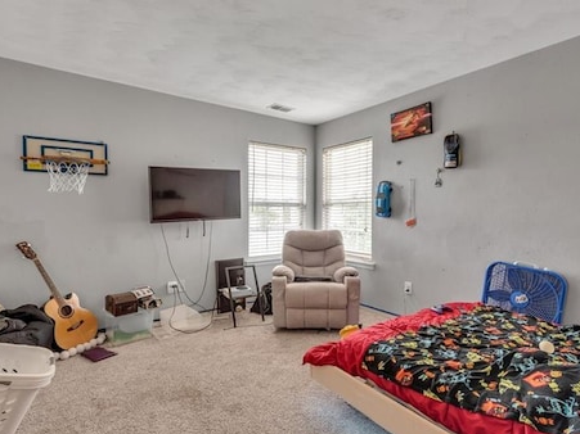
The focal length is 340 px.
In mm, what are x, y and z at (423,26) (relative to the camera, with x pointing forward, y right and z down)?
(2316, 935, -1333)

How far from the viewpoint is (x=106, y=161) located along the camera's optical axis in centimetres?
343

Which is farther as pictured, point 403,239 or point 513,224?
point 403,239

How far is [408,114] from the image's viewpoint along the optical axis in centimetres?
363

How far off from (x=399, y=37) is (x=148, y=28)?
180cm

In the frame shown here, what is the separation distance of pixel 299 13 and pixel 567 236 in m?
2.56

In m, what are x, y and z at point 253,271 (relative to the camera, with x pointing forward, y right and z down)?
(4.36, -0.45, 0.69)

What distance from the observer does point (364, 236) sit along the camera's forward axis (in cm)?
436

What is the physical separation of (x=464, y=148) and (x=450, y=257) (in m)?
1.07

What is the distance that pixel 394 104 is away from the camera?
3841mm

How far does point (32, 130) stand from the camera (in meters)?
3.13

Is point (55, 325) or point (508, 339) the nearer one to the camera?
point (508, 339)

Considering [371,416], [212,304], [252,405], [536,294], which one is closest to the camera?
[371,416]

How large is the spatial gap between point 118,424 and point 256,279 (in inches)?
89.6

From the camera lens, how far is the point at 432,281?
3485mm

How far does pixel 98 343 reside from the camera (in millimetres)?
3155

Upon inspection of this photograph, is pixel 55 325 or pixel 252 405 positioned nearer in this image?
pixel 252 405

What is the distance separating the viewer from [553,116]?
257 cm

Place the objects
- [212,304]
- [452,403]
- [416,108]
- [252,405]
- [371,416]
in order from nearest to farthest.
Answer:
1. [452,403]
2. [371,416]
3. [252,405]
4. [416,108]
5. [212,304]

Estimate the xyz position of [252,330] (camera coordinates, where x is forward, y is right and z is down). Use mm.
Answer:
(3481, -370, 1148)

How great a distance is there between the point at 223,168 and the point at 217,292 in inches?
58.9

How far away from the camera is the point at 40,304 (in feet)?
10.4

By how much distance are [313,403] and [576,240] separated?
7.44 ft
